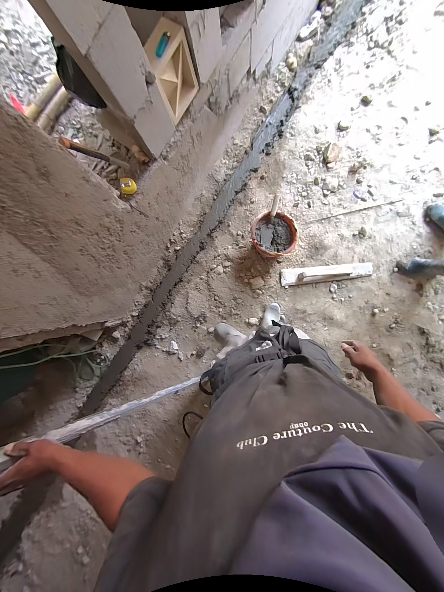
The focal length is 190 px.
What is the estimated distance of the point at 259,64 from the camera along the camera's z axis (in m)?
1.131

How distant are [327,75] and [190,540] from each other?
84.93 inches

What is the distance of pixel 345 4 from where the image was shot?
1229mm

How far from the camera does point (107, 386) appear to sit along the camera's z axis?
157.0cm

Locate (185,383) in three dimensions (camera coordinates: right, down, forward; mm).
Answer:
(-214, 512, 1093)

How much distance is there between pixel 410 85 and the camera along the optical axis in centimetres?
121.1

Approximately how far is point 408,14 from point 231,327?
229.7 centimetres

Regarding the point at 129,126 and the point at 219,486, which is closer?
the point at 219,486

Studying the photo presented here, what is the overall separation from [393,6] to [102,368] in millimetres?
3249

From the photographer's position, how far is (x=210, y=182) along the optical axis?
53.87 inches

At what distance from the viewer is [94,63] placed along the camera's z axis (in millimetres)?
521

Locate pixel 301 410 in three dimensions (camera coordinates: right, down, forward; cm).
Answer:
(8.8, 12.7, 20.8)

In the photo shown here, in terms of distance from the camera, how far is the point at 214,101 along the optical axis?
39.10 inches

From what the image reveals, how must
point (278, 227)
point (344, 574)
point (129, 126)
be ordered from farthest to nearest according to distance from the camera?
1. point (278, 227)
2. point (129, 126)
3. point (344, 574)

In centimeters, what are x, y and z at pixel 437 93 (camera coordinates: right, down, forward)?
(137.1, -129.2, 119.5)

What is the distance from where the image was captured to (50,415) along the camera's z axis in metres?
1.602

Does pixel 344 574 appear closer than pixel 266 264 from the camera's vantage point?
Yes

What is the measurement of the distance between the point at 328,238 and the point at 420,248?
56.8cm

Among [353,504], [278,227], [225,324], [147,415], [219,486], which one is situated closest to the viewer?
[353,504]

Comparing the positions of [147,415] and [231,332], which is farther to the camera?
[147,415]

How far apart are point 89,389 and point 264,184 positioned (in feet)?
7.037

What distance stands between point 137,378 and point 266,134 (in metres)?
2.069

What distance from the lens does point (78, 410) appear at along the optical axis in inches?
62.23
